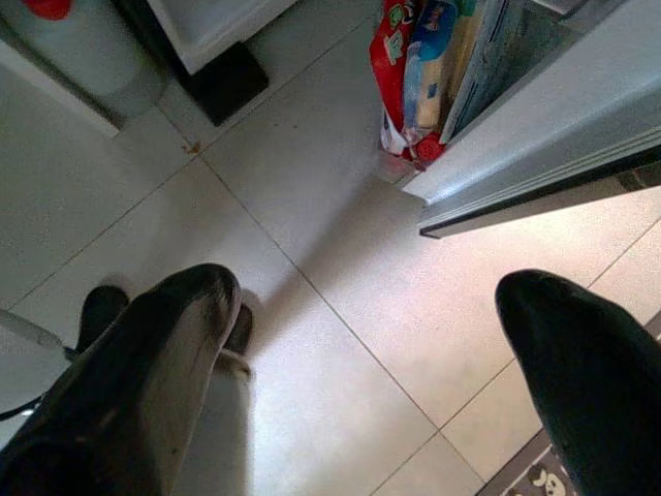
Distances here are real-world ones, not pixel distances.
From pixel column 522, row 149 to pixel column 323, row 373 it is 0.45 m.
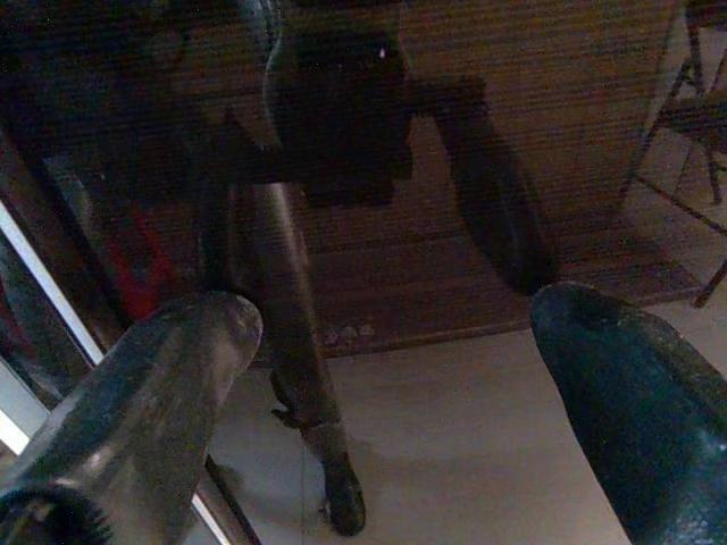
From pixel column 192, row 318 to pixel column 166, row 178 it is 0.03 m.
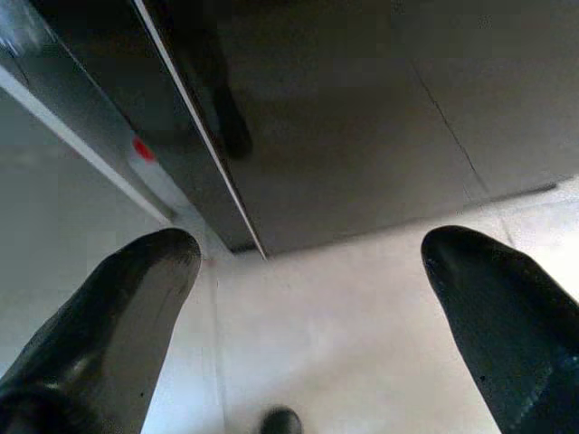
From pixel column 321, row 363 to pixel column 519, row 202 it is 0.51 m.
